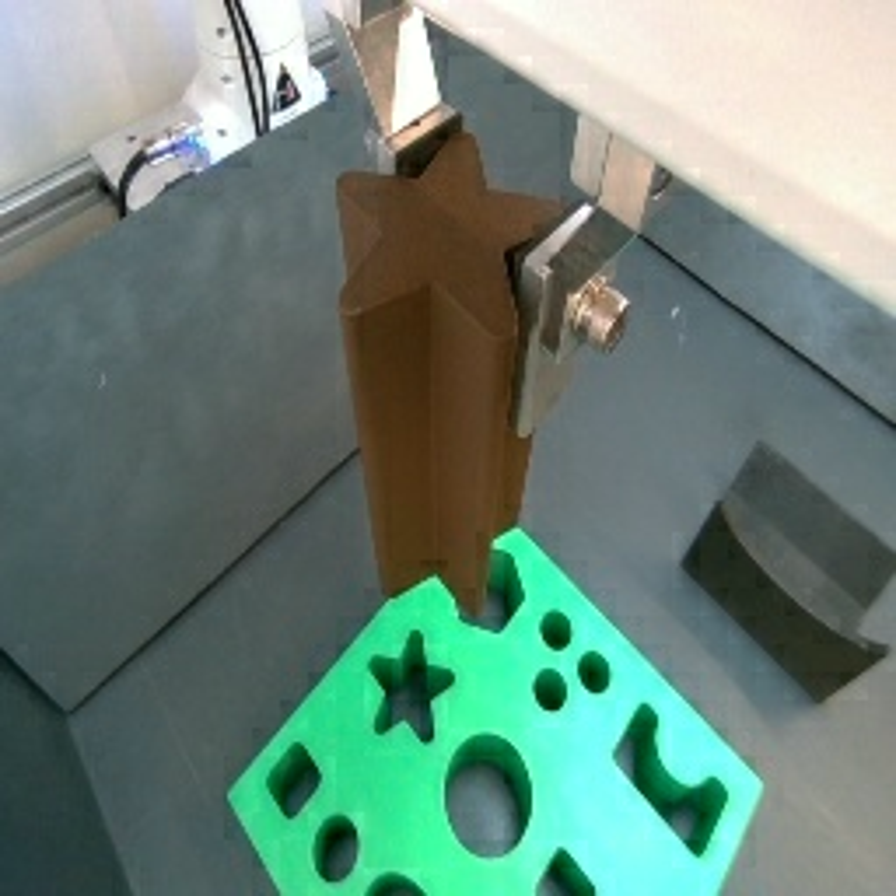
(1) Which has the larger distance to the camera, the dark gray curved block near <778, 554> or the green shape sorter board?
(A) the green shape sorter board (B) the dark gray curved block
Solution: (B)
